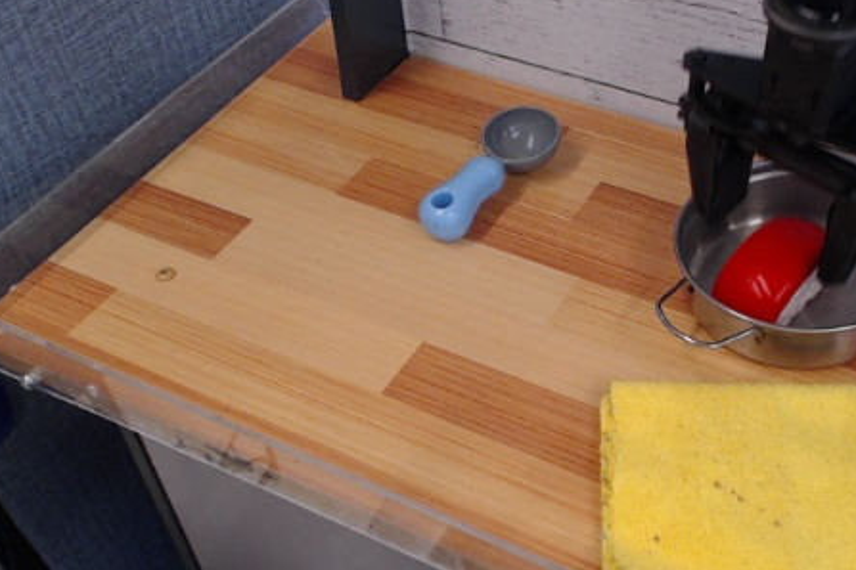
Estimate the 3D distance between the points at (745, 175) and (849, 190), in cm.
6.7
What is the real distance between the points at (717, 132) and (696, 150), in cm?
1.4
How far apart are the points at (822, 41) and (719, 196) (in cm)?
10.2
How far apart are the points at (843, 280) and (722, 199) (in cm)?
6.0
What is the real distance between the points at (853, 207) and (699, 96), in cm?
7.6
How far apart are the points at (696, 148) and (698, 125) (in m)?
0.011
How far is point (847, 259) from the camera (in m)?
0.424
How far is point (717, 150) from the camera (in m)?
0.437
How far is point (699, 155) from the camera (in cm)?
44.4
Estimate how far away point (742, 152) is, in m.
0.456
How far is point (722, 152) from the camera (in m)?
0.442
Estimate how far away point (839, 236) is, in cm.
41.9
